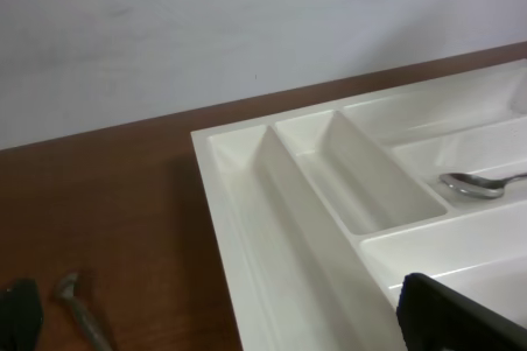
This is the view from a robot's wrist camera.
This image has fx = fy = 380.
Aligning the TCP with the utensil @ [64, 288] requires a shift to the left.
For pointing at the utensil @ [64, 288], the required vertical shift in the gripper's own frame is down.
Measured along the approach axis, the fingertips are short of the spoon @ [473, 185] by 239 mm.
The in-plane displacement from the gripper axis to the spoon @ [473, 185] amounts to 237 mm to the right and 104 mm down.
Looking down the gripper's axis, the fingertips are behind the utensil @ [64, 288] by 170 mm.
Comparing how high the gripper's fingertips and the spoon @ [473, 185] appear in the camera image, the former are lower.
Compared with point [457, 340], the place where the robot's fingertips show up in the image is higher.
